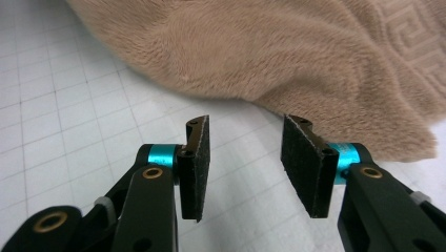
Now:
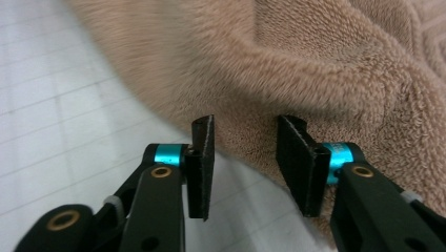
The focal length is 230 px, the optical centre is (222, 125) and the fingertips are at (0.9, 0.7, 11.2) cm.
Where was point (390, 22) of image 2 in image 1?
[362, 17]
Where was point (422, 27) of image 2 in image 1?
[385, 20]
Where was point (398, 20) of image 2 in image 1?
[367, 15]
